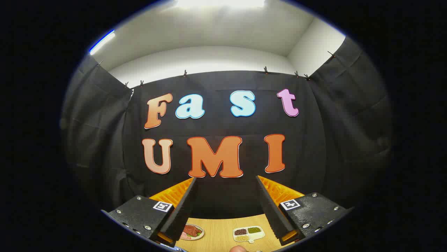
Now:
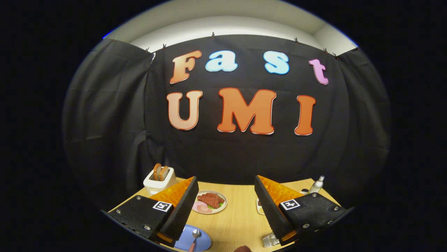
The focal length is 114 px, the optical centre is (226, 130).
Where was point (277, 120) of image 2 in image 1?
[245, 163]
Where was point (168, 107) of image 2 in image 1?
[144, 151]
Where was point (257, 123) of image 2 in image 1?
[225, 168]
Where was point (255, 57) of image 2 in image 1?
[222, 100]
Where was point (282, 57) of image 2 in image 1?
[249, 95]
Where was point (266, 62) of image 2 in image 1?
[232, 105]
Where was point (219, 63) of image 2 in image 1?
[188, 109]
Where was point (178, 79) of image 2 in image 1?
[152, 125]
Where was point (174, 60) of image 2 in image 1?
[148, 102]
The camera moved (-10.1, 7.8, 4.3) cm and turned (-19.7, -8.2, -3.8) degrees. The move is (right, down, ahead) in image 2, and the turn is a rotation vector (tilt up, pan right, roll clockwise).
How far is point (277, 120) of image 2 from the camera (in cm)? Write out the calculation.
Same point in image 1: (245, 163)
Lens distortion: too large to triangulate
Depth by eye ≈ 64.4 cm
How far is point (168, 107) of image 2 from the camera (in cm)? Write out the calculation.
Same point in image 1: (144, 151)
Lens distortion: too large to triangulate
Depth by eye ≈ 78.1 cm
